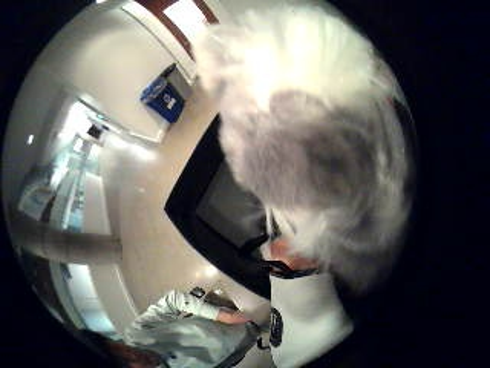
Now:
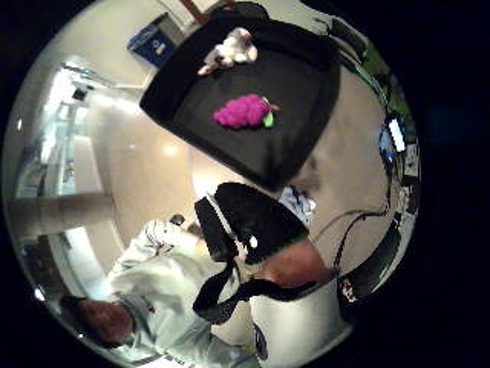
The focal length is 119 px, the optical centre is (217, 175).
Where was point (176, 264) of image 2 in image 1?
[197, 328]
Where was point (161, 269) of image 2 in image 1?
[182, 331]
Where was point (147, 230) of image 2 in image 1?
[168, 299]
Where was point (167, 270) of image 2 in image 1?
[188, 332]
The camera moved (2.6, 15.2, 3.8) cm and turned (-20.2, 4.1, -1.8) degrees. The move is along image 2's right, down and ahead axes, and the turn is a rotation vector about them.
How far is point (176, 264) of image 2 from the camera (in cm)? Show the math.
Same point in image 1: (197, 328)
Lens distortion: too large to triangulate
Depth ≈ 35.3 cm
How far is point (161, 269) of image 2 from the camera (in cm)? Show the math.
Same point in image 1: (182, 331)
Lens distortion: too large to triangulate
Depth ≈ 32.6 cm
